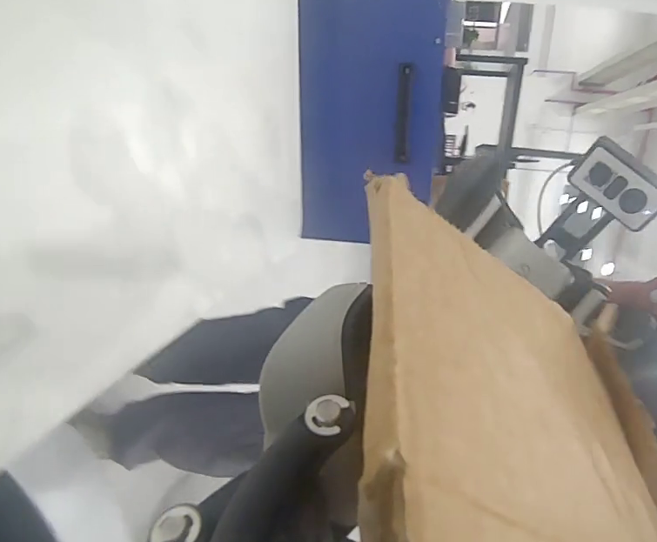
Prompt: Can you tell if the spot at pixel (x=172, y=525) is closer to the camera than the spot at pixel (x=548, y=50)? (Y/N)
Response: Y.

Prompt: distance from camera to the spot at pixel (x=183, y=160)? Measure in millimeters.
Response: 367 mm.

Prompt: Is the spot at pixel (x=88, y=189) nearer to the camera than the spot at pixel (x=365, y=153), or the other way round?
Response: The spot at pixel (x=88, y=189).

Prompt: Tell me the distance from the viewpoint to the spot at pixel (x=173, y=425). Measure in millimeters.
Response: 939 mm.

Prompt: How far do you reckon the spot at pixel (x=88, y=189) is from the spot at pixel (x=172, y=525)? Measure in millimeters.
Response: 256 mm.

